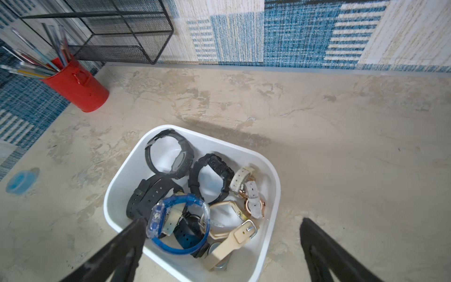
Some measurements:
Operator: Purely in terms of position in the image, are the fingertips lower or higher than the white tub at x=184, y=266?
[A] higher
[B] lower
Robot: A
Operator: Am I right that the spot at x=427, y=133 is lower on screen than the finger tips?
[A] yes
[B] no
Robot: B
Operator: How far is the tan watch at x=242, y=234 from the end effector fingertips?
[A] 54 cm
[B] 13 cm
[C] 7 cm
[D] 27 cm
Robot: B
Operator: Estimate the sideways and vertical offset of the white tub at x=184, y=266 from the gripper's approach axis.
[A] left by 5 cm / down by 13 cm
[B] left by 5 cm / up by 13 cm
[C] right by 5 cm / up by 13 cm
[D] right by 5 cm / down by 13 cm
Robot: A
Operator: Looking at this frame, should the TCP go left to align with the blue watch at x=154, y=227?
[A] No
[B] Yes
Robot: B
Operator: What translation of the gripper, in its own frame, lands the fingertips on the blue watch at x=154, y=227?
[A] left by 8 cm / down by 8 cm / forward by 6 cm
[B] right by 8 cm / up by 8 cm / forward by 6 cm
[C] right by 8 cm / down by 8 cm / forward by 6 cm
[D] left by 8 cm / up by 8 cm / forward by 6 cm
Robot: A
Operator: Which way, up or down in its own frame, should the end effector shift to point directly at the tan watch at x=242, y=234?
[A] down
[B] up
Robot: A
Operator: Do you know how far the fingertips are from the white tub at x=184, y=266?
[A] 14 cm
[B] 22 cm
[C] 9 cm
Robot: A
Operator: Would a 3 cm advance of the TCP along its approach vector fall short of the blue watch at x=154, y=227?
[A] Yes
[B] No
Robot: A
